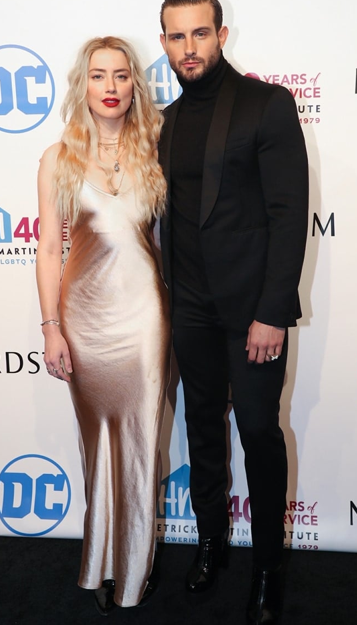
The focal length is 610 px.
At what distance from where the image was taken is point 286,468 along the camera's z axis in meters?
2.03

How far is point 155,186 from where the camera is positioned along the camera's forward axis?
6.41 feet

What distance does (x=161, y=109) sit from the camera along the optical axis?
7.64 feet

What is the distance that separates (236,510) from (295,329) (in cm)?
80

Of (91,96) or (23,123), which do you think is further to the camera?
(23,123)

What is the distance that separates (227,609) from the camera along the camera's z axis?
207 centimetres

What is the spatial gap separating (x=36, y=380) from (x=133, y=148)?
3.58 feet

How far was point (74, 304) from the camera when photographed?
1989 millimetres

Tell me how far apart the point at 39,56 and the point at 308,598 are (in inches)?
86.8

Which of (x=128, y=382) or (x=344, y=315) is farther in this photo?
(x=344, y=315)

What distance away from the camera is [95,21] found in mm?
2276

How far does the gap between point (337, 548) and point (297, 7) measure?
81.7 inches

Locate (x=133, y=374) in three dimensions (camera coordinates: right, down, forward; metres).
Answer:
(-0.15, 0.20, 2.00)

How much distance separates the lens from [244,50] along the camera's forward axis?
87.7 inches

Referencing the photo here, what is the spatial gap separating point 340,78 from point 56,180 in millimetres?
1084

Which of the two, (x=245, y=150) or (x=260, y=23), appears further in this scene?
(x=260, y=23)

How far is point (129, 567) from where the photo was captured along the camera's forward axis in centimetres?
202

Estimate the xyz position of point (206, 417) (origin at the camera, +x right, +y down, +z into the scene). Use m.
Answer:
(0.10, 0.37, 2.14)

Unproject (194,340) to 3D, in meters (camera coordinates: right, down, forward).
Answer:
(0.05, 0.09, 2.04)

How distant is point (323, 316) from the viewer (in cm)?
237

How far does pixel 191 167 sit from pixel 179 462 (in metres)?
1.27
